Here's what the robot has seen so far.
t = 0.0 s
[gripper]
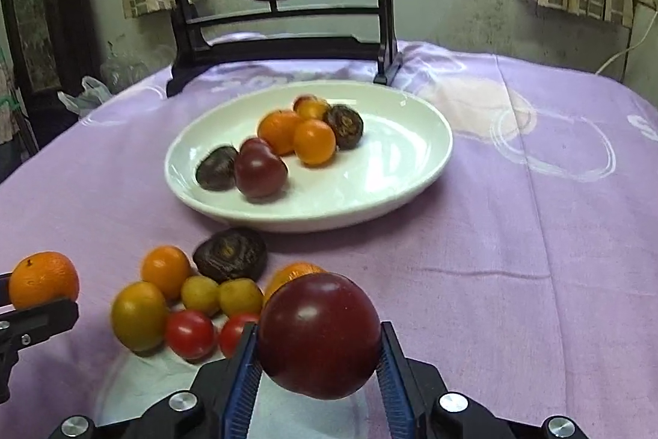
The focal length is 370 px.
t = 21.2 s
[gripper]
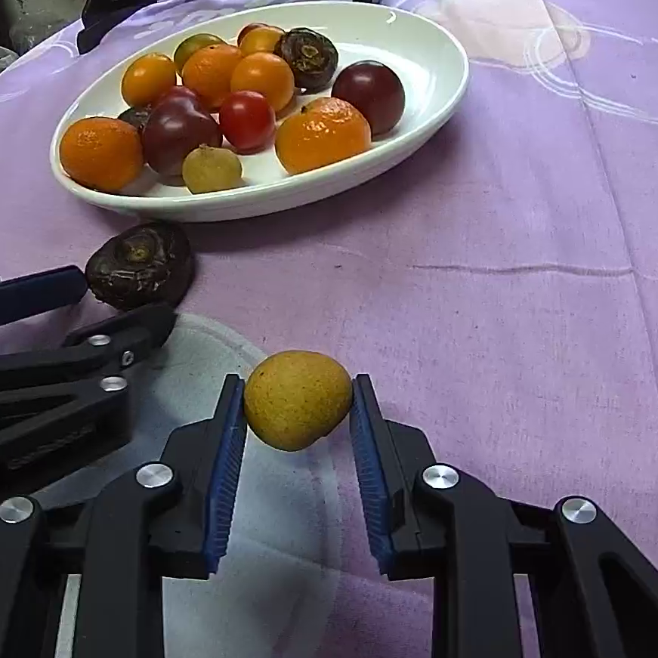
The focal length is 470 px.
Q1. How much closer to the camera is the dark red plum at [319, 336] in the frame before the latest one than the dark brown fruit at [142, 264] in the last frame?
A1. 88 mm

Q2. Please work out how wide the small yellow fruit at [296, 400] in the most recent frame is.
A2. ~27 mm

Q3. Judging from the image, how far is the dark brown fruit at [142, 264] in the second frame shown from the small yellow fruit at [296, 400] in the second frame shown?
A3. ~105 mm

